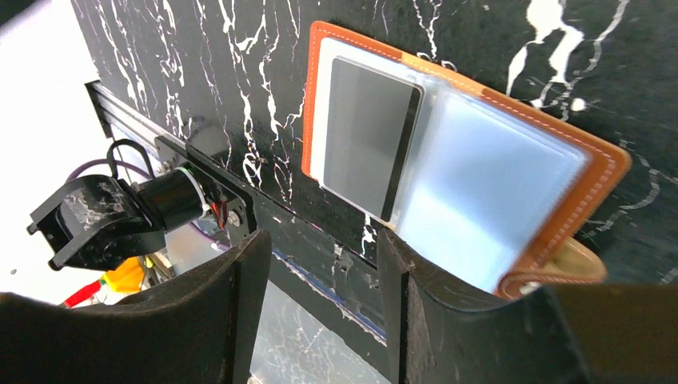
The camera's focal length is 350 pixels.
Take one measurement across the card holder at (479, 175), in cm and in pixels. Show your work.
Actual size ≈ 15.7 cm
Edge pixels: (304, 105), (575, 229)
Size in pixels = √((575 - 304)² + (229 - 105)²) = 298 px
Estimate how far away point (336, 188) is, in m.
0.228
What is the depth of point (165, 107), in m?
0.392
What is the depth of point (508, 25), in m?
0.132
